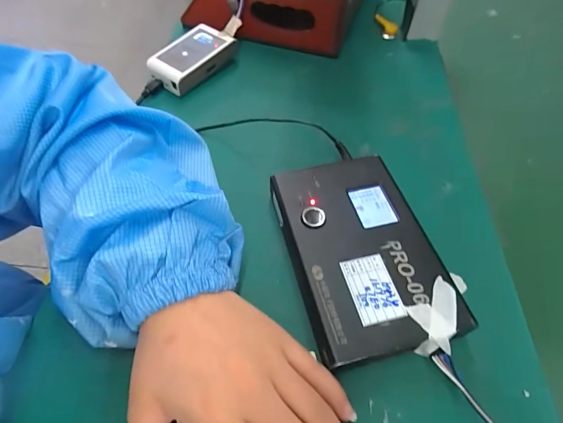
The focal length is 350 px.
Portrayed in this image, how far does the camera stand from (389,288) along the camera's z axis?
0.777ft

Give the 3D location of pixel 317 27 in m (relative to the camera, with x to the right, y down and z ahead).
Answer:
(0.043, -0.219, 0.421)

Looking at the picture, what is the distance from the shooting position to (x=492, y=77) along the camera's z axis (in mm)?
590

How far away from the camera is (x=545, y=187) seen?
0.629 meters

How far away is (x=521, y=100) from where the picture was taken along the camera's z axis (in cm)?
59.5

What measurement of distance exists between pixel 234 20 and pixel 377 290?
35.8cm

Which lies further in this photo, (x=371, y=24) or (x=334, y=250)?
(x=371, y=24)

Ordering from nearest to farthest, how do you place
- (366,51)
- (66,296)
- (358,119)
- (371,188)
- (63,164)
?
(66,296), (63,164), (371,188), (358,119), (366,51)

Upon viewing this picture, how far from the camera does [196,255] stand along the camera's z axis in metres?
0.220

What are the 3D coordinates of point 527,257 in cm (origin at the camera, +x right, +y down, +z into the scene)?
(45.0, 8.4, 64.6)

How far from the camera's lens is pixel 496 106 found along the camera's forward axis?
616 mm

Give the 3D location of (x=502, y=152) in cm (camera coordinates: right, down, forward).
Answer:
(40.7, -10.8, 65.0)

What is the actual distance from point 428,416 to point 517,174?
58.6 cm

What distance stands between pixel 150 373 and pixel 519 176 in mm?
698

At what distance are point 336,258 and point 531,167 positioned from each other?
57.1 cm

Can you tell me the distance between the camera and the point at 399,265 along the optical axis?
0.813 feet

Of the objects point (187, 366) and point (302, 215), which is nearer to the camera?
point (187, 366)

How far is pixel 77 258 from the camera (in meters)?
0.216

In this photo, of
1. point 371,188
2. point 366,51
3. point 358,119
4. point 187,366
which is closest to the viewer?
point 187,366

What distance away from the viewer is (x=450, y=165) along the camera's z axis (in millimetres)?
339

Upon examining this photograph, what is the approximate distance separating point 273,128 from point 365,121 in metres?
0.109

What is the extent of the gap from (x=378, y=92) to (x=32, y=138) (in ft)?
1.109
